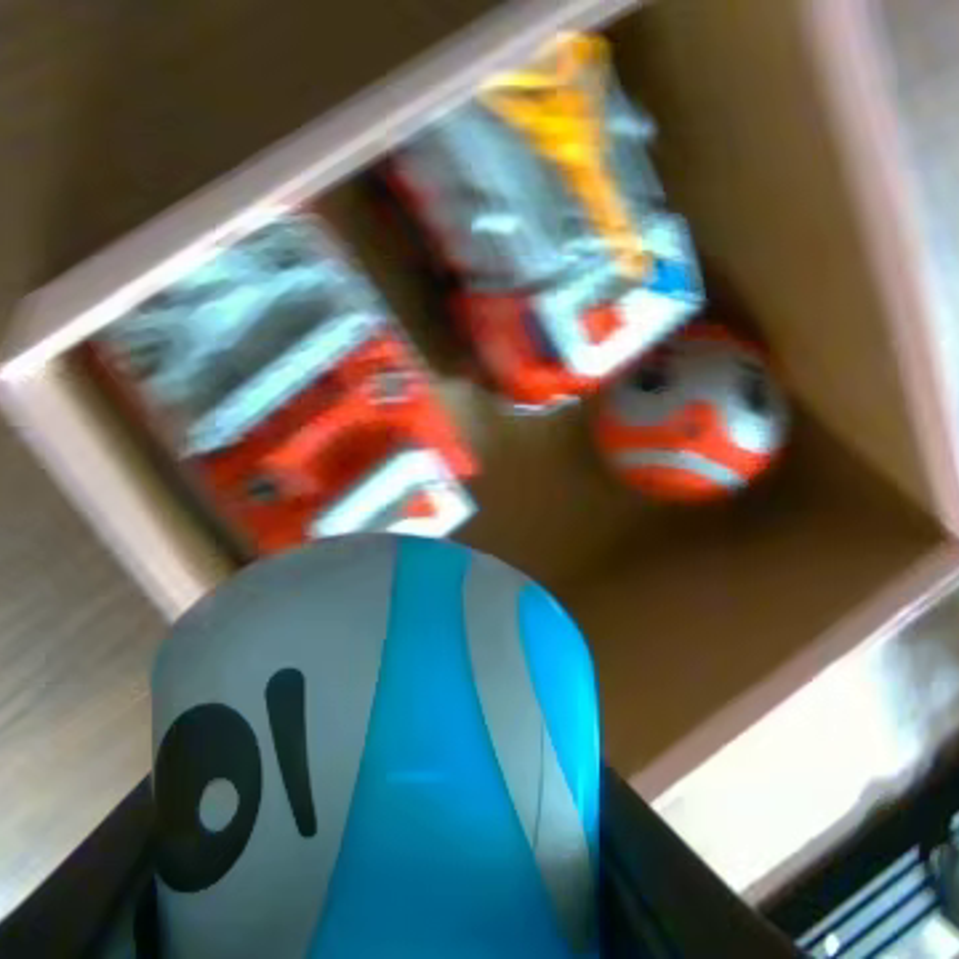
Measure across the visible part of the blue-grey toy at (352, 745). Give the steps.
True size ≈ 3.9 cm
Edge pixels: (155, 745), (600, 745)
Apparent size = 600 - 155 = 445 px
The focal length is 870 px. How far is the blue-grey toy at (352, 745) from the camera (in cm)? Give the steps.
Depth = focal length · true size / apparent size = 870 · 3.9 / 445 = 7.6 cm
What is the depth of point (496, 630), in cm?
7.7
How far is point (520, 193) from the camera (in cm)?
20.6
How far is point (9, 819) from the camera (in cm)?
28.8
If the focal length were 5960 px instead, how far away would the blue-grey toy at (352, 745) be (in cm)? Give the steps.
Depth = focal length · true size / apparent size = 5960 · 3.9 / 445 = 52.2 cm
